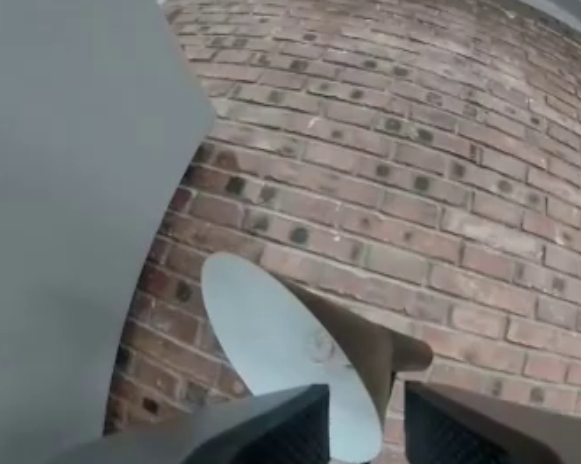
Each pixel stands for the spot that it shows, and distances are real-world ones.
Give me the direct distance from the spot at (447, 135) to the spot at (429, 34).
37 centimetres
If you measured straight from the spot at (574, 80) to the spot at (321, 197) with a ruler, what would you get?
92 centimetres
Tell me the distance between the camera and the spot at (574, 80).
49 centimetres
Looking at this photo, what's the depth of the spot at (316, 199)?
51 centimetres
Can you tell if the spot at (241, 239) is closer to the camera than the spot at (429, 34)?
Yes
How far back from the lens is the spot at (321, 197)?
51 centimetres
